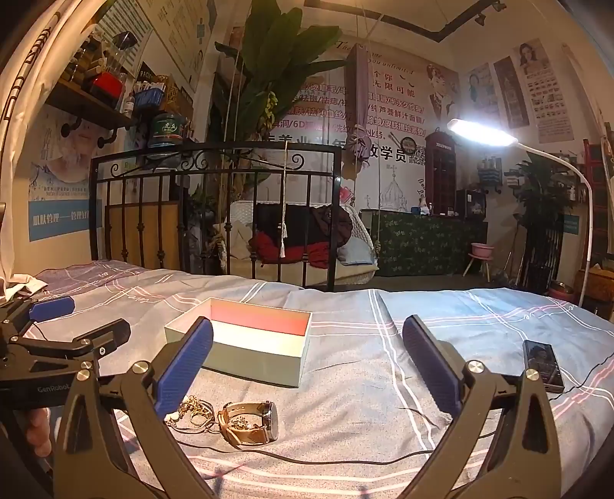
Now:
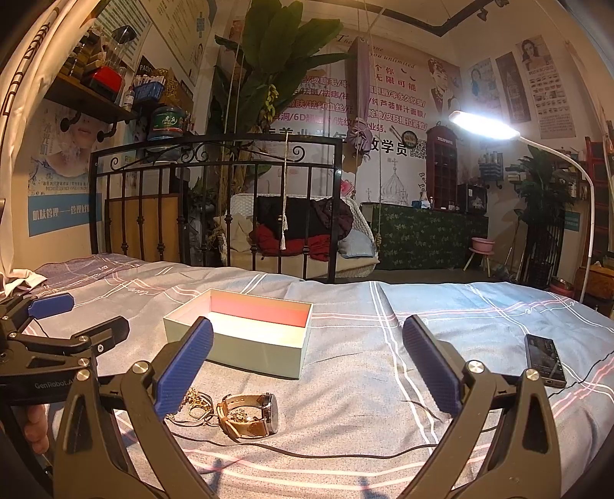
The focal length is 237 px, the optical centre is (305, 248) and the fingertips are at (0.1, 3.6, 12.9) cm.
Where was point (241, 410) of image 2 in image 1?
[242, 418]
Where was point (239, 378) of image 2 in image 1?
[239, 386]
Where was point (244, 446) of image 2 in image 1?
[245, 453]
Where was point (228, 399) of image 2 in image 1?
[229, 407]
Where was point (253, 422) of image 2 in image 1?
[253, 429]
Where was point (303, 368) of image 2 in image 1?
[302, 377]
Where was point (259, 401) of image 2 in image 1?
[259, 409]
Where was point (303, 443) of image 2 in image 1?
[302, 450]
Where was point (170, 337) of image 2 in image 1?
[170, 339]
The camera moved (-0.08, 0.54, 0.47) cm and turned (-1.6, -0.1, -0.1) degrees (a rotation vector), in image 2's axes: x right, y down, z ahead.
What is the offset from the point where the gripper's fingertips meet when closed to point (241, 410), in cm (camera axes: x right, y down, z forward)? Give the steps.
Match in image 1: (242, 418)
Lens distortion: too large to triangulate
Depth by eye ≈ 18.4 cm
Right of the camera ≈ -6.2 cm
Down from the camera ≈ 15.7 cm
From the fingertips = (right, down, depth) − fingertips = (-6.2, 15.7, 18.4) − (0.1, 3.6, 12.9) = (-6.3, 12.1, 5.5) cm
If I closed now, would that point be between the fingertips? no
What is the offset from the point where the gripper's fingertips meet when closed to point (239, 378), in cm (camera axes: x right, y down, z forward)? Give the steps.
Match in image 1: (239, 386)
Lens distortion: too large to triangulate
Depth by eye ≈ 24.8 cm
Right of the camera ≈ -8.1 cm
Down from the camera ≈ 15.7 cm
From the fingertips = (right, down, depth) − fingertips = (-8.1, 15.7, 24.8) − (0.1, 3.6, 12.9) = (-8.2, 12.1, 11.9) cm
If I closed now, would that point be between the fingertips? no
